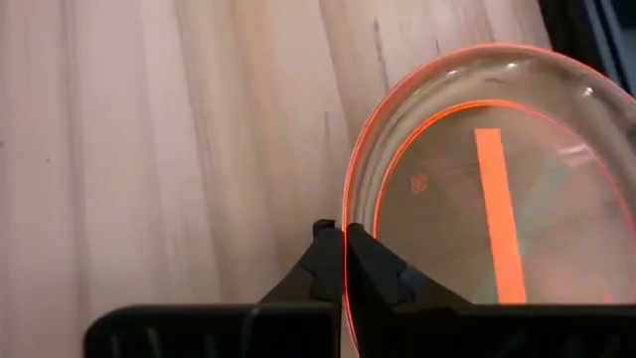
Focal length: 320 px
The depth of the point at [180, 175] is 4.4 inches.
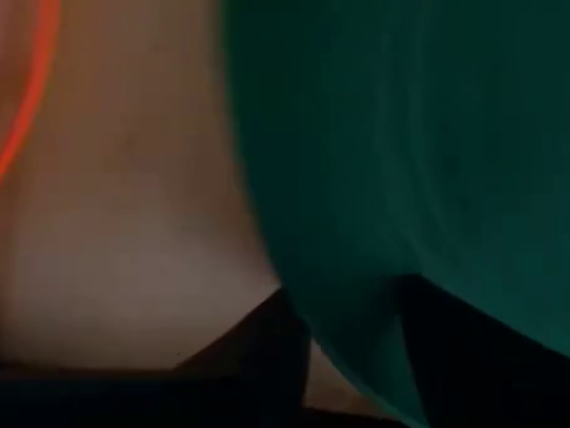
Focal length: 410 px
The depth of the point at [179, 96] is 3.5 inches.
